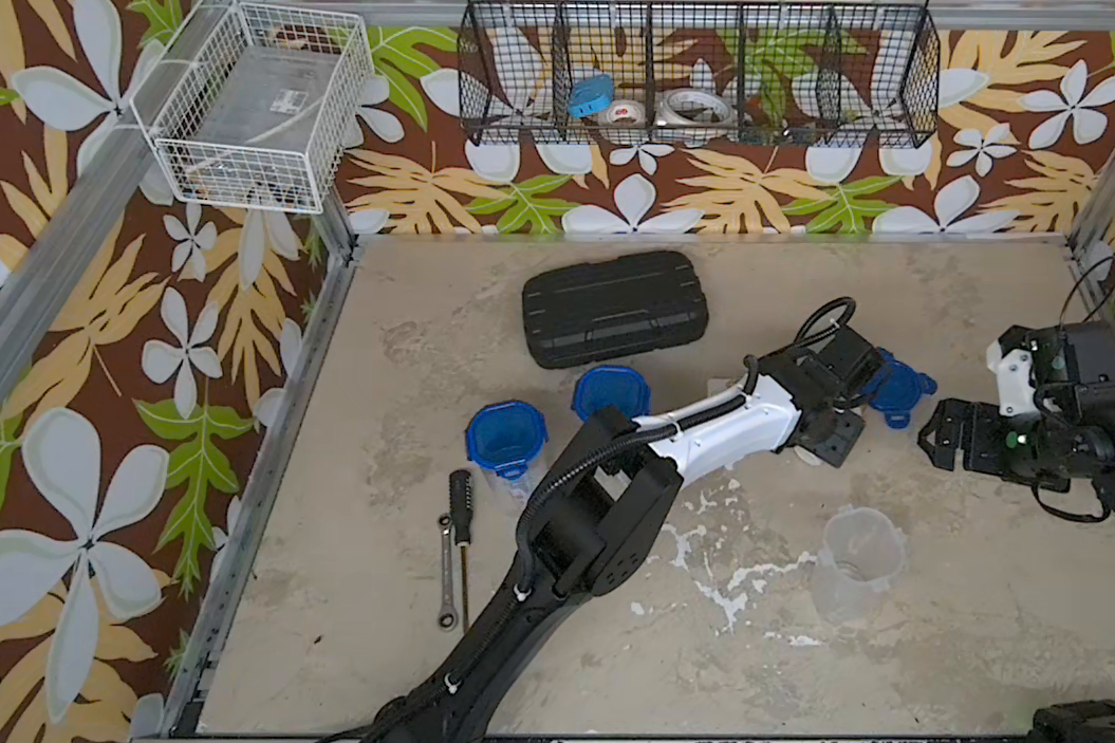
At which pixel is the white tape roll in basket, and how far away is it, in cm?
(689, 101), 100.3 cm
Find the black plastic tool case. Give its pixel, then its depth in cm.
(591, 311), 106.0 cm
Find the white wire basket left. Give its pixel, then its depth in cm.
(259, 106), 87.1 cm
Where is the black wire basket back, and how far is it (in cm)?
(773, 60), 99.3 cm
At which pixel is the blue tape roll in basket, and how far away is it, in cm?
(590, 95), 97.4 cm
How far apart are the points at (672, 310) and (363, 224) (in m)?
0.557
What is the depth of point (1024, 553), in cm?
93.3
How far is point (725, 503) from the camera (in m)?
0.952
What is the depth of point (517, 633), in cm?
62.4
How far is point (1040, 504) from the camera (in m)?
0.663
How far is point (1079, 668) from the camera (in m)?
0.836
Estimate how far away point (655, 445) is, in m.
0.612
